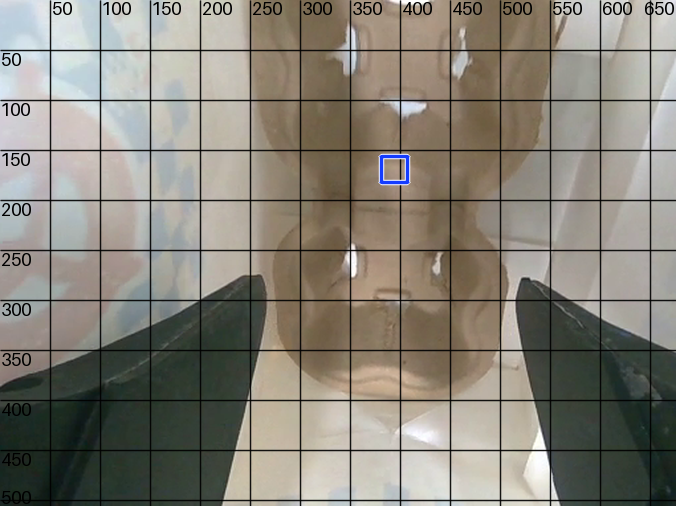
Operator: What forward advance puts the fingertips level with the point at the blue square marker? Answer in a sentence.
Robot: For the fingertips to be even with the point at the blue square marker, the arm must advance 7.2 cm.
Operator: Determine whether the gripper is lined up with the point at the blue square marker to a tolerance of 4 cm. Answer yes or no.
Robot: Yes
